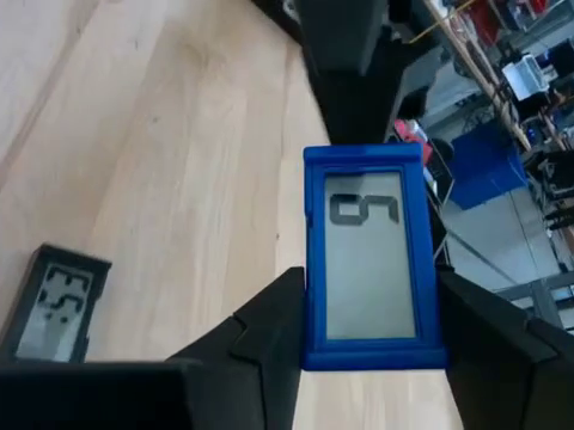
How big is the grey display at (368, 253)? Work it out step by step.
Physical size ≈ 4.5 cm
Endpoints: (367, 175), (370, 338)
Size in the image = sqrt((370 - 367)^2 + (338 - 175)^2) = 163 px
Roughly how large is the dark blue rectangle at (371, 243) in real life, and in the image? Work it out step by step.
Physical size ≈ 6.1 cm
Endpoints: (370, 145), (374, 368)
Size in the image = sqrt((374 - 370)^2 + (368 - 145)^2) = 223 px
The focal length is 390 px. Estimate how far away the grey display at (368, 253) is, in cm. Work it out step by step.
Depth = focal length * physical size / size in the image = 390 * 4.5 / 163 = 10.8 cm
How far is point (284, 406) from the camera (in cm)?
7.4
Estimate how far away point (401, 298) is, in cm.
9.7
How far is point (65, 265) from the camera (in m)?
0.196
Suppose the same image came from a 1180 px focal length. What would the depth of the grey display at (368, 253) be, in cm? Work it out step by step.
Depth = focal length * physical size / size in the image = 1180 * 4.5 / 163 = 32.6 cm
